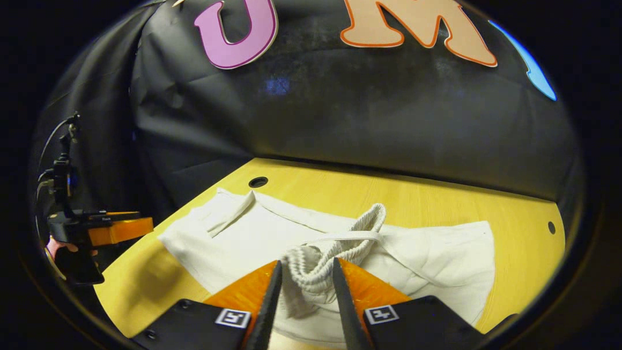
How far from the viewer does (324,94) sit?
1.204ft

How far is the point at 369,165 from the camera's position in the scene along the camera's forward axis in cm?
44.2

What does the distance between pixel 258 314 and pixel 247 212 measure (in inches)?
12.75

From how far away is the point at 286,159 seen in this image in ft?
1.95

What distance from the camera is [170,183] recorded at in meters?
0.68

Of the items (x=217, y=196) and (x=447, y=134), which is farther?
(x=217, y=196)

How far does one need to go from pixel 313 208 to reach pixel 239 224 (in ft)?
0.50

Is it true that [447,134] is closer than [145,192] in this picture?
Yes

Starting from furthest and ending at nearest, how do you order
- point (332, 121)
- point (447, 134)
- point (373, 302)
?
point (332, 121) > point (447, 134) > point (373, 302)

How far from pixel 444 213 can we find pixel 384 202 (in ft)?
0.45

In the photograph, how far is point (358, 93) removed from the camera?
339 millimetres

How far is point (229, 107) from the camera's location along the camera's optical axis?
18.64 inches

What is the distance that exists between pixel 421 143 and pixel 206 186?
76.1cm

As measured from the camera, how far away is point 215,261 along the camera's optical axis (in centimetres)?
24.5

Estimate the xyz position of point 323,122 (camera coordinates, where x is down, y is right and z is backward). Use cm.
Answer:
(-13.6, 2.9, -41.3)

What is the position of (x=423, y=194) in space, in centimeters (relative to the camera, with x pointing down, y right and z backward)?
(4.5, 25.5, -36.5)

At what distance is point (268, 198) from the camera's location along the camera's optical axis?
393 mm

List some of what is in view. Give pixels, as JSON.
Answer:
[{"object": "gathered elastic waistband", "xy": [310, 261]}]
